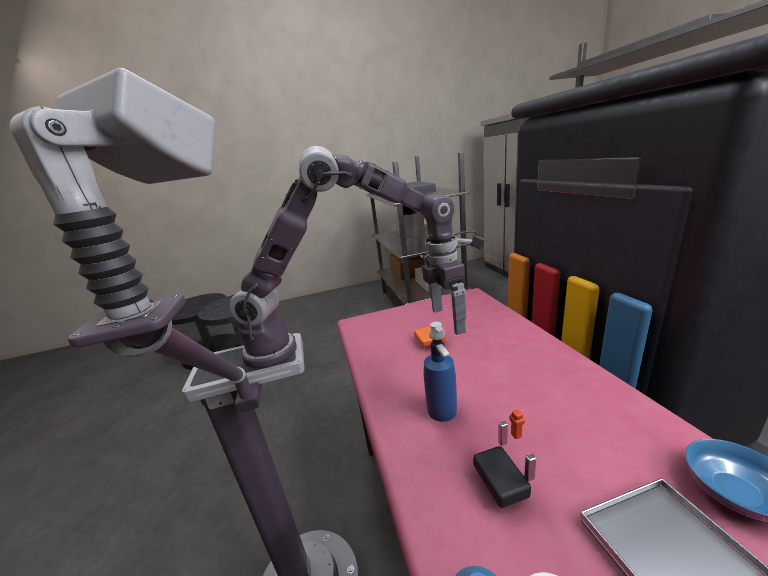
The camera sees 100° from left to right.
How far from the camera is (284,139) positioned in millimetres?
3182

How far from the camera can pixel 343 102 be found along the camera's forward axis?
3.207 m

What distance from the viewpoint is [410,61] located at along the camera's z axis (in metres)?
3.239

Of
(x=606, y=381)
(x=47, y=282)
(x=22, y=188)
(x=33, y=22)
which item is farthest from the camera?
(x=47, y=282)

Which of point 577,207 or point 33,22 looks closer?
point 577,207

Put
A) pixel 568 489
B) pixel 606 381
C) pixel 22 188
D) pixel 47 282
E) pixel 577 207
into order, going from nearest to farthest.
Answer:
pixel 568 489 → pixel 606 381 → pixel 577 207 → pixel 22 188 → pixel 47 282

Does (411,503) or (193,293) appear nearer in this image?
(411,503)

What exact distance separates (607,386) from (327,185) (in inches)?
34.20

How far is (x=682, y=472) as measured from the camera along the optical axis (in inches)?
24.44

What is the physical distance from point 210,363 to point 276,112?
130.39 inches

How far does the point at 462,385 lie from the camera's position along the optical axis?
0.922m

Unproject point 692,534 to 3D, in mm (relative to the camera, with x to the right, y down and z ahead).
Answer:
(499, 399, 519)

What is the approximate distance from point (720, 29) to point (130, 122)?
320.4 centimetres

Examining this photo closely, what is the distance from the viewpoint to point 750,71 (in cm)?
73.3

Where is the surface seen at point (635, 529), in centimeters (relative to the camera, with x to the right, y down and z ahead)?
(42.0, 40.3, 53.5)

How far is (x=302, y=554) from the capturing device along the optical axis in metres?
1.040

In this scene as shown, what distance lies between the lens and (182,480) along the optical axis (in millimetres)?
1637

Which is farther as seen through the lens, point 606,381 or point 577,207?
point 577,207

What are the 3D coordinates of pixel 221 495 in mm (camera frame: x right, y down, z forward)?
(-777, 992, 1533)

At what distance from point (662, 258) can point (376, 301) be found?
2.601 metres

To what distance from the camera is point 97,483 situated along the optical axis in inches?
66.35

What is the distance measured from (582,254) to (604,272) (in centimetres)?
10.8

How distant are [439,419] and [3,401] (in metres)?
3.592
